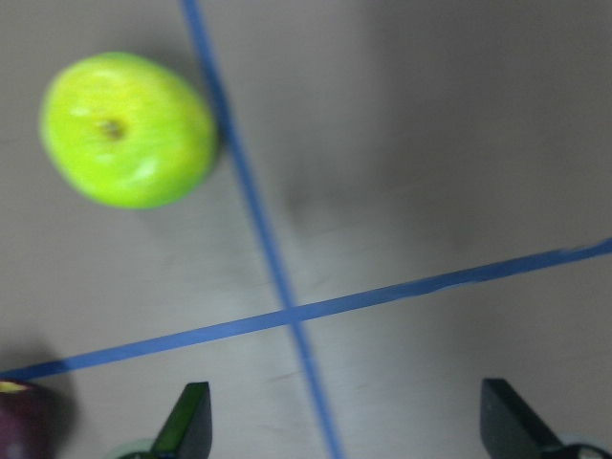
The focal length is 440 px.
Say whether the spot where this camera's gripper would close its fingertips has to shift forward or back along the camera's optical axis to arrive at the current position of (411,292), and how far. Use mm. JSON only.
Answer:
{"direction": "forward", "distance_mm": 123}

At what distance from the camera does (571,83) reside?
255 millimetres

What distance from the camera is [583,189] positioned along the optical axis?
26.5 centimetres

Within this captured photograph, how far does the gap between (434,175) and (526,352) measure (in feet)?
0.426

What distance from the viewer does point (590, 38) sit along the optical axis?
250 mm

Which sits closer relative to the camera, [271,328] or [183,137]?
[183,137]

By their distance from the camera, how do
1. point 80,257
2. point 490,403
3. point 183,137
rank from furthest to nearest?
1. point 80,257
2. point 183,137
3. point 490,403

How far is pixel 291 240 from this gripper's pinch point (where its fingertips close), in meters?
0.134

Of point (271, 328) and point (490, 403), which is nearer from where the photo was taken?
point (490, 403)

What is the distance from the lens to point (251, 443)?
310mm

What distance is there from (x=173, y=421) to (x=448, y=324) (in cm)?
20.8

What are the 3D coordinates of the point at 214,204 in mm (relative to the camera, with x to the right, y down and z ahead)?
(-59, -17, 281)

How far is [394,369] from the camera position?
0.293m

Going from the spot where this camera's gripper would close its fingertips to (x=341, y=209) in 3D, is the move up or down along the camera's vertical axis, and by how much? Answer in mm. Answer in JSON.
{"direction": "up", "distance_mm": 71}

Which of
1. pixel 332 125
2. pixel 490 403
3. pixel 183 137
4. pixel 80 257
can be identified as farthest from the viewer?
pixel 80 257

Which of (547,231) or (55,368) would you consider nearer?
(547,231)

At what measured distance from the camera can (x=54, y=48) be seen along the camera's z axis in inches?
10.60

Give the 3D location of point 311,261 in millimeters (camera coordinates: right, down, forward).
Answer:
(2, 19, 284)

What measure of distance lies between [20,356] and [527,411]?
1.060ft

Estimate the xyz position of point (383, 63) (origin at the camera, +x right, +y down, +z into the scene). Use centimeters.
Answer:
(4.4, -9.8, 25.9)

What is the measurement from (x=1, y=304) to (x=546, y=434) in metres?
0.330

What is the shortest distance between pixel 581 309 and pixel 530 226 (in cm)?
6.4

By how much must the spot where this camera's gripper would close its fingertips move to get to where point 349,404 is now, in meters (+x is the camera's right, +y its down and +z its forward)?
(0.015, 0.059, 0.139)

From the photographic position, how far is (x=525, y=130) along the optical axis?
0.261 meters

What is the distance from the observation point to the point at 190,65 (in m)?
0.266

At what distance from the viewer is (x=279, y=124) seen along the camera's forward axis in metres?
0.269

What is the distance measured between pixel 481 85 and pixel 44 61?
264 mm
